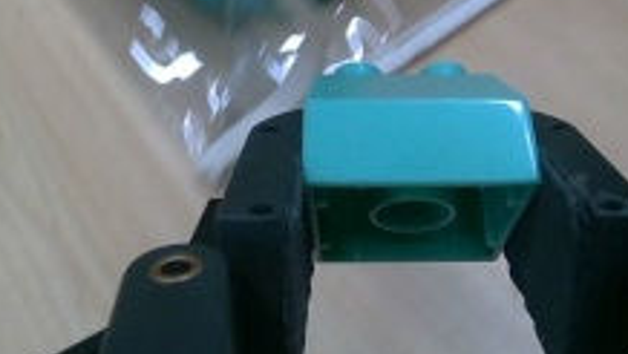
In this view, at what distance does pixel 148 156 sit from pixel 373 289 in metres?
0.087

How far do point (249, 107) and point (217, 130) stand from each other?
15mm

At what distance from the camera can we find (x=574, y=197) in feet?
0.242

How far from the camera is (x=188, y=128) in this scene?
0.731 ft

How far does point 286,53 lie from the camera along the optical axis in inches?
9.55

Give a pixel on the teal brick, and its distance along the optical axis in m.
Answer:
(416, 153), 0.081 m

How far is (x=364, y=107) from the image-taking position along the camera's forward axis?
0.083 meters

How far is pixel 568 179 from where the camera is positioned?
76mm

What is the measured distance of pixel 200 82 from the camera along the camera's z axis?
0.765ft

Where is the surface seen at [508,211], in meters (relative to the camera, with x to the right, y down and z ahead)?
(0.027, 0.005, 0.087)

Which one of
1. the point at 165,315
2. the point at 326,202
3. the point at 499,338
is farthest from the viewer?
the point at 499,338

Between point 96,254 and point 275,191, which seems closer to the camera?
point 275,191

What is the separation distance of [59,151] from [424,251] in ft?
0.515

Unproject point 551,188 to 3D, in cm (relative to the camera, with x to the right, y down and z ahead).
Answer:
(3.0, 0.1, 7.8)

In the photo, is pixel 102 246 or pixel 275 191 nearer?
pixel 275 191

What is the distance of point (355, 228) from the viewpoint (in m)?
0.095

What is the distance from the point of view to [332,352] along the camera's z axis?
0.186 meters

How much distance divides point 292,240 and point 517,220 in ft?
0.113
